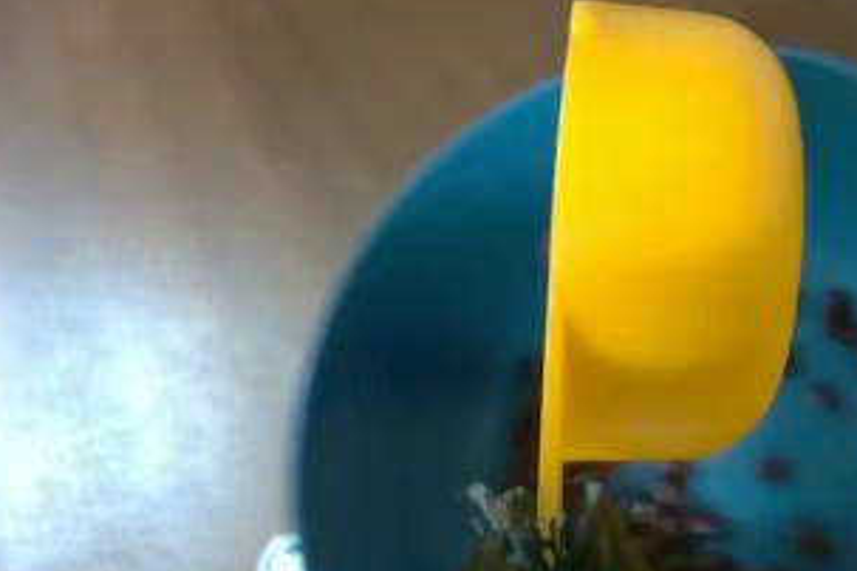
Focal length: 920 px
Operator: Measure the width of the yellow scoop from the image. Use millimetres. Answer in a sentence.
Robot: The breadth of the yellow scoop is about 30 millimetres.
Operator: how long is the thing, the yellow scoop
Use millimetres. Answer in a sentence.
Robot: Tip to tip, the yellow scoop measures about 57 millimetres.
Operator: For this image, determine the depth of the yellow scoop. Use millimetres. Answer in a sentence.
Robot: Looking through the camera, the yellow scoop is about 105 millimetres away.
